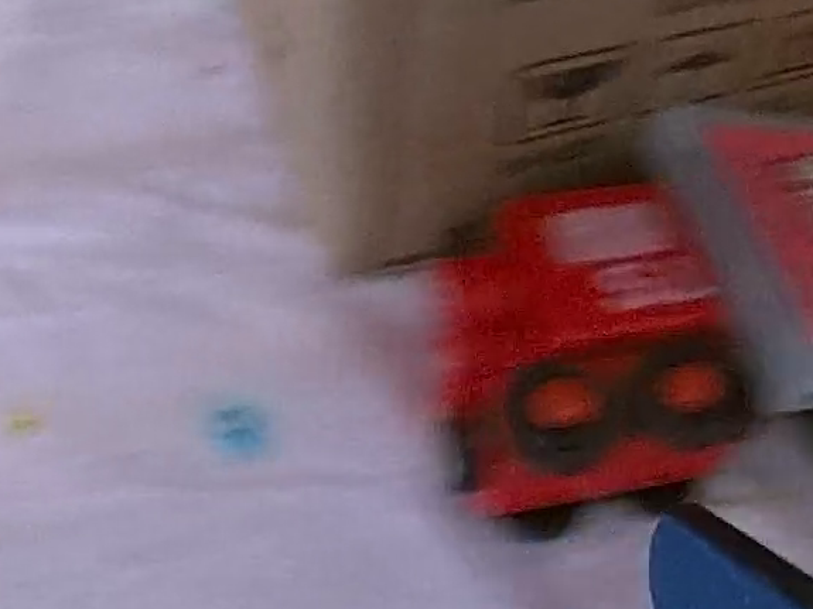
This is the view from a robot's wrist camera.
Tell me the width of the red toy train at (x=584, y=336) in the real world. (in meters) About 0.046 m.
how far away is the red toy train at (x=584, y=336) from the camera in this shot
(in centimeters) About 15.1 cm.
